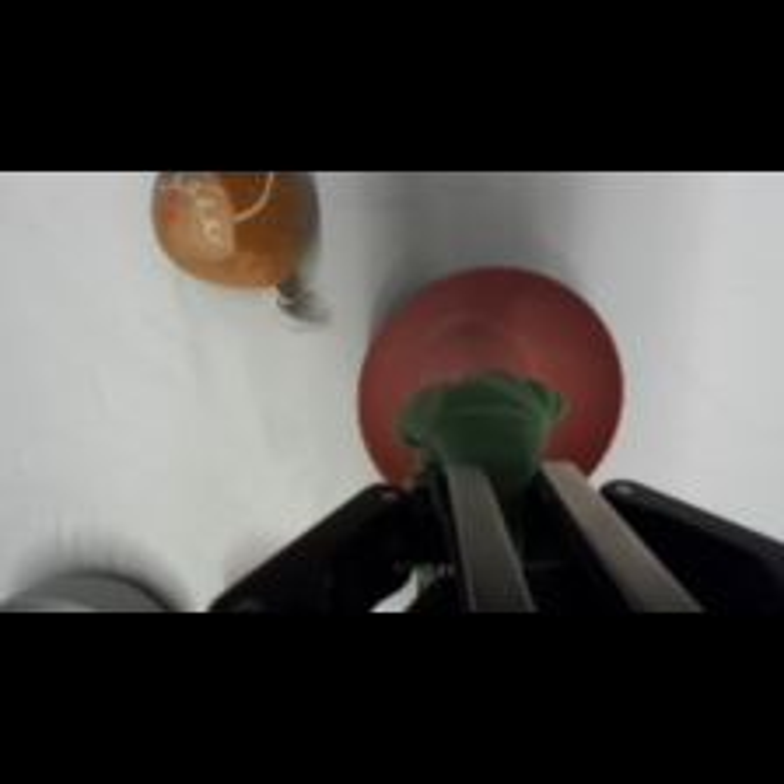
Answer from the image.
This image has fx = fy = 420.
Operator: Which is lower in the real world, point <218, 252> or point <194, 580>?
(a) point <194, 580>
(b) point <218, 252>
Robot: (a)
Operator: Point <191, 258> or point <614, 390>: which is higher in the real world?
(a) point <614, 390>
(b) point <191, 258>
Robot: (b)
